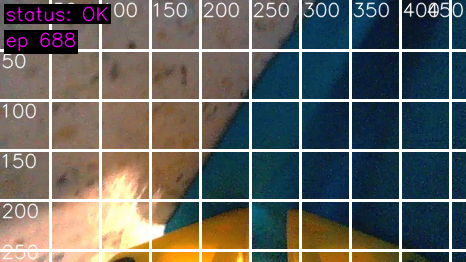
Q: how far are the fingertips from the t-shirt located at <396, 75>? 5.4 cm
